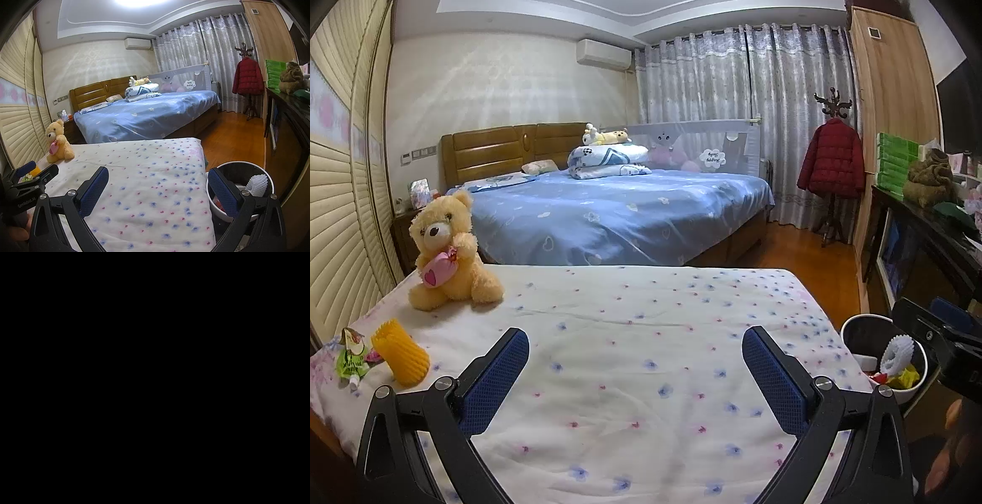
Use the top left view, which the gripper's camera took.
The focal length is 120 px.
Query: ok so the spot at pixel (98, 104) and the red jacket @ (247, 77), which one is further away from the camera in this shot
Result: the spot at pixel (98, 104)
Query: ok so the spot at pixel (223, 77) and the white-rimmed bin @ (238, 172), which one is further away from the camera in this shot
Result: the spot at pixel (223, 77)
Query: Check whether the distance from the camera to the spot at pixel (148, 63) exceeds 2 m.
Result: yes
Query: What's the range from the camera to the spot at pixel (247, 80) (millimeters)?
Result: 1439 mm
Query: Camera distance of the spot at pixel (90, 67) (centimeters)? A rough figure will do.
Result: 210 cm
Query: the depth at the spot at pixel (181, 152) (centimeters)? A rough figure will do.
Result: 39 cm
